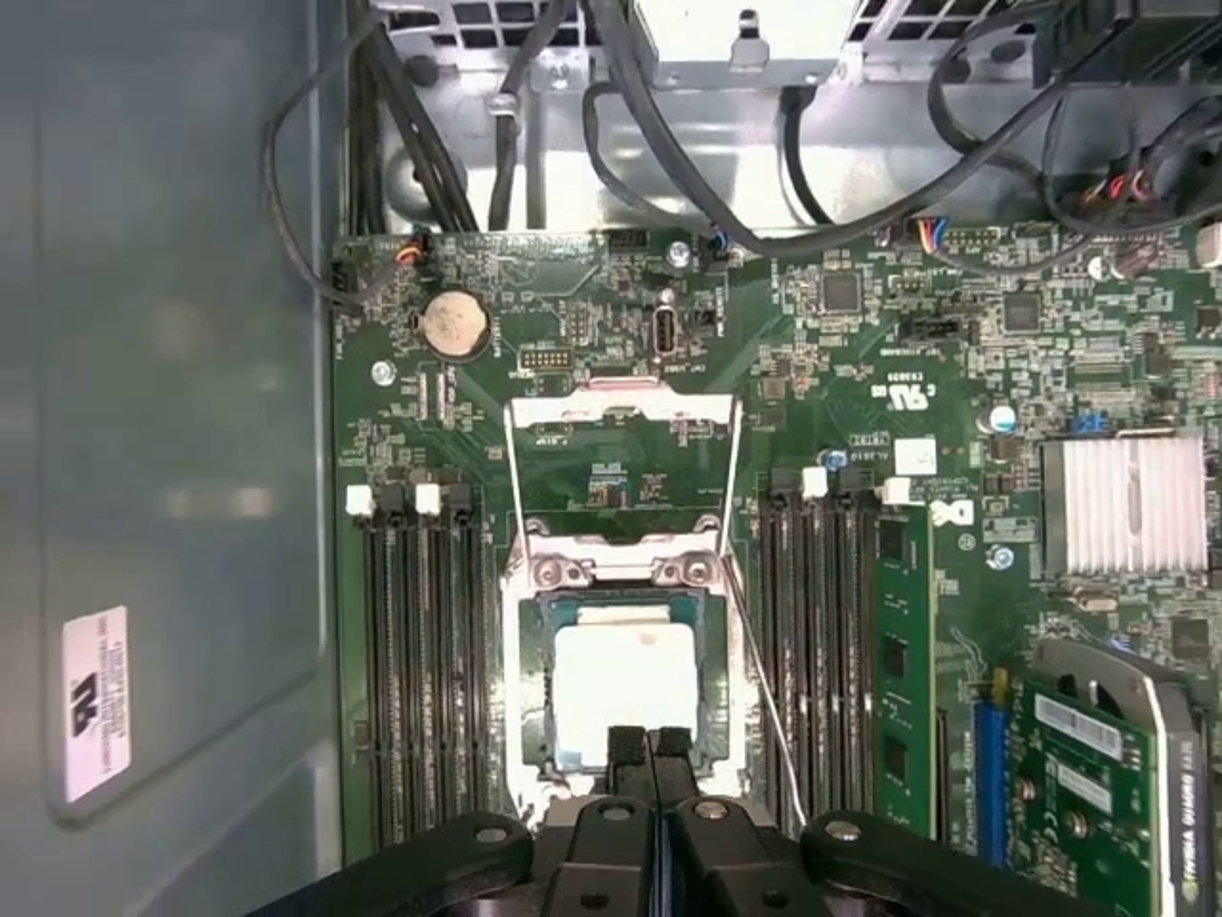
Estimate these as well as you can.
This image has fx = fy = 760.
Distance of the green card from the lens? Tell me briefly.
Looks like 20 centimeters.
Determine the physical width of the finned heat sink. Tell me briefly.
Something like 5 centimeters.
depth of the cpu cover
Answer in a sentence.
That's 24 centimeters.
